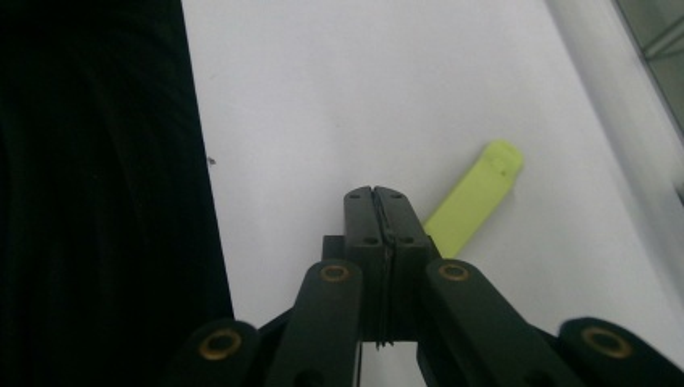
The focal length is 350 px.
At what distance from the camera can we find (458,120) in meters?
0.125

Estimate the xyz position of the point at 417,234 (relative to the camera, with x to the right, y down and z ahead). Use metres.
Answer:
(0.017, 0.009, 0.080)

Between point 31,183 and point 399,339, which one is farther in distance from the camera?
point 31,183

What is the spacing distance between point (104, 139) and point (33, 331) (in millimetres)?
88

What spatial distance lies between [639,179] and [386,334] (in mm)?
104

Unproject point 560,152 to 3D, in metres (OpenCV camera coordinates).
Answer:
(0.076, -0.014, 0.120)

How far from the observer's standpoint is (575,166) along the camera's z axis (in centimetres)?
11.9

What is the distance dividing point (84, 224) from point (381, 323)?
135 mm

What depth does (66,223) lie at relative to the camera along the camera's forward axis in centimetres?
14.1

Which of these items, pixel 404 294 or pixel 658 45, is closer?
pixel 404 294

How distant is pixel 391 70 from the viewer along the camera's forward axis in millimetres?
131

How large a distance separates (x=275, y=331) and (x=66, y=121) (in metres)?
0.162

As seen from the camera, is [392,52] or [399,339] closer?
[399,339]

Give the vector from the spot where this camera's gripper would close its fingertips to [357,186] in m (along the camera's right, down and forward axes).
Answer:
(-0.003, -0.009, 0.012)

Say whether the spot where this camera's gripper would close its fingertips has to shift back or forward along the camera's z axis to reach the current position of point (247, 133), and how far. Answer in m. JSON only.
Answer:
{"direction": "forward", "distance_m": 0.019}

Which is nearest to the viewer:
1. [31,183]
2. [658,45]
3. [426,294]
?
[426,294]

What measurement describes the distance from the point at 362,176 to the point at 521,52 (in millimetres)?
75

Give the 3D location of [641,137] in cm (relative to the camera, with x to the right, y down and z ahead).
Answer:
(10.3, -1.9, 11.9)

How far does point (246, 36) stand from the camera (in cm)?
14.0

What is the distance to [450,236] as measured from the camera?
0.116 metres

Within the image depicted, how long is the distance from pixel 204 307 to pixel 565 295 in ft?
0.498

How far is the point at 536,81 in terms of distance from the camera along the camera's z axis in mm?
126

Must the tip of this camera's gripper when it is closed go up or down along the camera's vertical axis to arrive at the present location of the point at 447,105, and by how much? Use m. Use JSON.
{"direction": "up", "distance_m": 0.038}

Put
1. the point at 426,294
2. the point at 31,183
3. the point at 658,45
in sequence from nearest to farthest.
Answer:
the point at 426,294 → the point at 658,45 → the point at 31,183

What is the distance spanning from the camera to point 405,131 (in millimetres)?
126

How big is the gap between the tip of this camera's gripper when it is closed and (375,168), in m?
0.020

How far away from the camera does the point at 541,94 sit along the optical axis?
0.125 m
